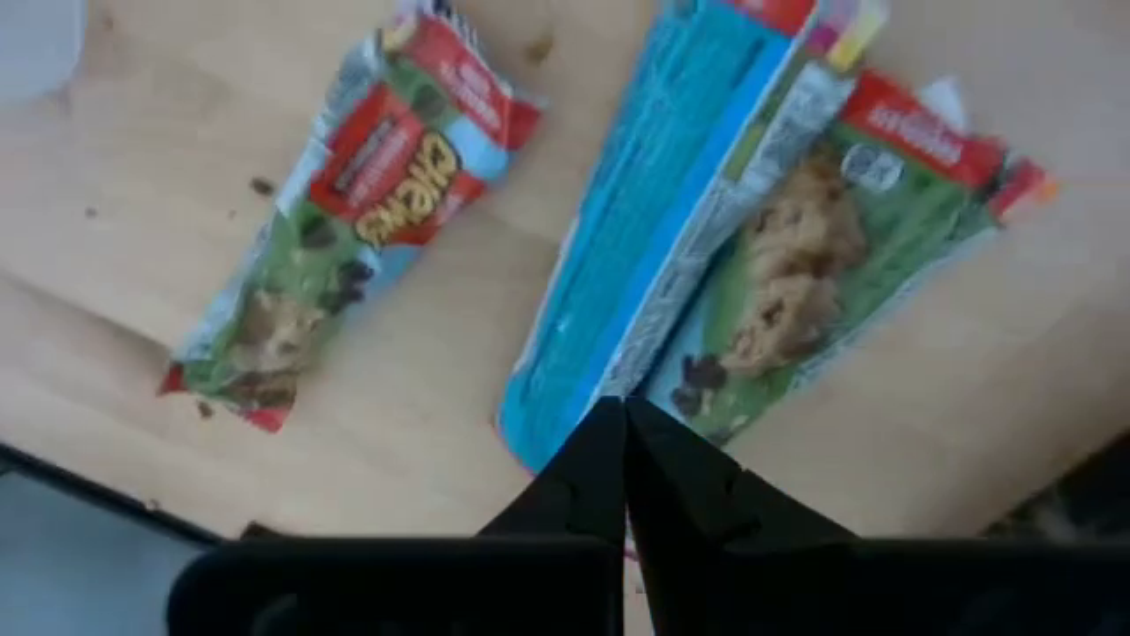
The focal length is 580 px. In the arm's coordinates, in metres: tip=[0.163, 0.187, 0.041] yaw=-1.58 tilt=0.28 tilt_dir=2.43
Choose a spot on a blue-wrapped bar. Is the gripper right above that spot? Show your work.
Blue-wrapped bar: pixel (662, 230)
Going straight down, the gripper lands at: (636, 333)
Gap right in the image ≈ 0.004 m
Gap up in the image ≈ 0.024 m
Image right, in the arm's axes = (cos(yaw), sin(yaw)) = (cos(-1.58), sin(-1.58)) = (-0.009, -1.000)
Image up, in the arm's axes = (-sin(yaw), cos(yaw)) = (1.000, -0.009)
Move = gap right × image right + gap up × image up = 0.004 × (-0.009, -1.000) + 0.024 × (1.000, -0.009) = (0.024, -0.004) m
New position = tip + move = (0.163, 0.187) + (0.024, -0.004) = (0.187, 0.183) m
Length of the move = √(0.024² + (-0.004)²) = 0.024 m
Lined up (within 0.02 m)? 0.024 ≥ 0.02, so no
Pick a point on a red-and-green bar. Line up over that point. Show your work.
Red-and-green bar: pixel (345, 195)
Going straight down, the gripper lands at: (636, 333)
Gap right in the image ≈ -0.072 m
Gap up in the image ≈ 0.026 m
Image right, in the arm's axes = (cos(yaw), sin(yaw)) = (cos(-1.58), sin(-1.58)) = (-0.009, -1.000)
Image up, in the arm's axes = (-sin(yaw), cos(yaw)) = (1.000, -0.009)
Move = gap right × image right + gap up × image up = -0.072 × (-0.009, -1.000) + 0.026 × (1.000, -0.009) = (0.027, 0.072) m
New position = tip + move = (0.163, 0.187) + (0.027, 0.072) = (0.190, 0.259) m
Length of the move = √(0.027² + 0.072²) = 0.077 m
Lined up before the move (within 0.02 m)? 0.077 ≥ 0.02, so no
